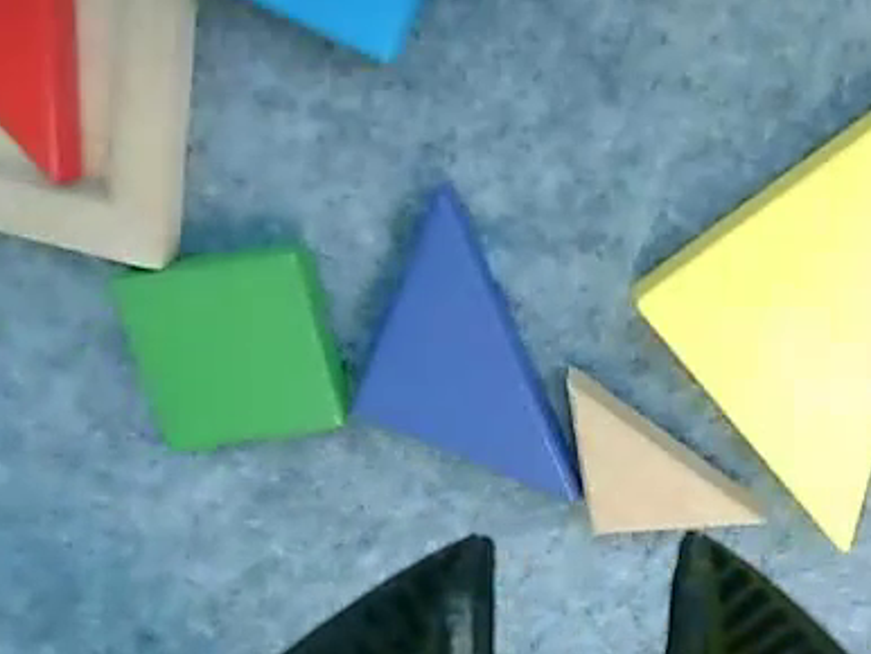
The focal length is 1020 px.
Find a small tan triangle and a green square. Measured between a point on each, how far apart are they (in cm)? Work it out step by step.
Small tan triangle: at (653, 476), depth ≈ 19.3 cm
Green square: at (231, 346), depth ≈ 18.6 cm
Difference in the image plane ≈ 8.2 cm
Depth difference = 19.3 - 18.6 = 0.7 cm
Total distance = √(difference in the image plane² + depth difference²) = √(8.2² + 0.7²) = 8.2 cm
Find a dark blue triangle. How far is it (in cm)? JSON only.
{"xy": [454, 357], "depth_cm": 18.5}
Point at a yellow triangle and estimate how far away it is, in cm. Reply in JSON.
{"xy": [824, 312], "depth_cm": 17.8}
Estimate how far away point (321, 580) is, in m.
0.219
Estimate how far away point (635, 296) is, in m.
0.180
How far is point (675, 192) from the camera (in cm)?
17.8
